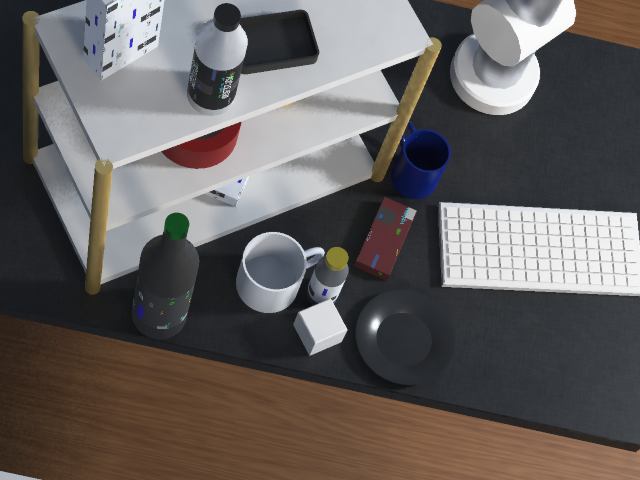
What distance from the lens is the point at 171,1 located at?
2063mm

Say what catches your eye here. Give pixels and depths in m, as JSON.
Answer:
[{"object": "mug", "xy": [420, 162], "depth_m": 2.453}, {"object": "block", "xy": [320, 327], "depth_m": 2.269}]

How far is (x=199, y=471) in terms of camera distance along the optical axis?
313.8 cm

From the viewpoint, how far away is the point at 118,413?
3.159 metres

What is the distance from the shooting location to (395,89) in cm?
250.2

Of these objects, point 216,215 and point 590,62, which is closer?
point 216,215

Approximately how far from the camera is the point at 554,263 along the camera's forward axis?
240.6 cm

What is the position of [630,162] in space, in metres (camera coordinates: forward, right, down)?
(2.516, 0.472, -0.118)

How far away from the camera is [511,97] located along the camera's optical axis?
2.488 meters

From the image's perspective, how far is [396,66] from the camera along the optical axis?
8.266 feet

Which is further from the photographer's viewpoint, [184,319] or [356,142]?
[356,142]

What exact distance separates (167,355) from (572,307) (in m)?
1.064

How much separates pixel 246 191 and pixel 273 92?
0.362 m

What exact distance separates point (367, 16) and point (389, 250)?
0.402 meters

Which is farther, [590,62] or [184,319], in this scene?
[590,62]

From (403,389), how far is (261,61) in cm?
53.6

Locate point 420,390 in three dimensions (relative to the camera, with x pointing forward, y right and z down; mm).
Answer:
(2310, 140, 210)

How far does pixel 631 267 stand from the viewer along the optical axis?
2423mm
